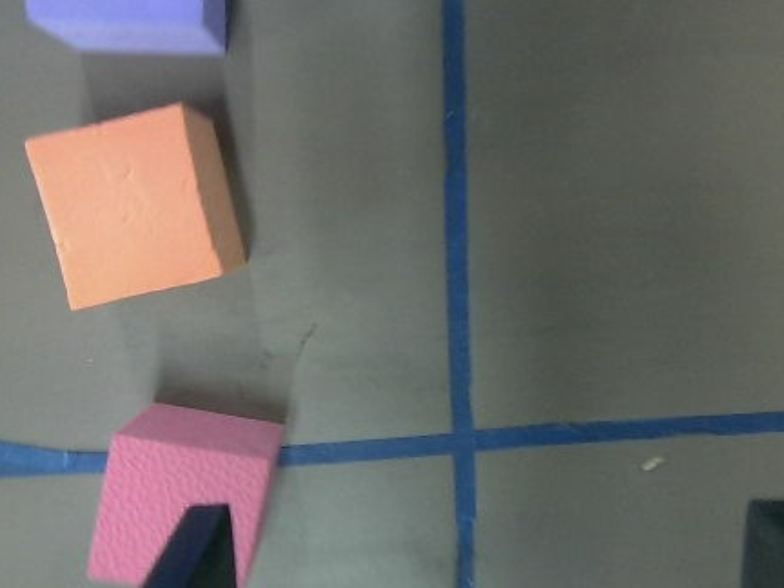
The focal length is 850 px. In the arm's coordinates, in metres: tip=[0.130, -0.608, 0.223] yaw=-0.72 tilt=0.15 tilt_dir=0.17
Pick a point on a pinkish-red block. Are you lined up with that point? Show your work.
Pinkish-red block: pixel (176, 458)
Where the gripper would land: (418, 349)
Offset right in the image ~ -0.096 m
Offset up in the image ~ -0.031 m
Image right, in the arm's axes = (cos(yaw), sin(yaw)) = (cos(-0.72), sin(-0.72)) = (0.752, -0.659)
Image up, in the arm's axes = (-sin(yaw), cos(yaw)) = (0.659, 0.752)
Move = offset right * image right + offset up * image up = -0.096 * (0.752, -0.659) + (-0.031) * (0.659, 0.752) = (-0.093, 0.040) m
Target = tip + move = (0.130, -0.608) + (-0.093, 0.040) = (0.037, -0.568) m
Distance to move = sqrt((-0.093)**2 + 0.040**2) = 0.101 m
Lined up (within 0.02 m)? 0.101 >= 0.02, so no
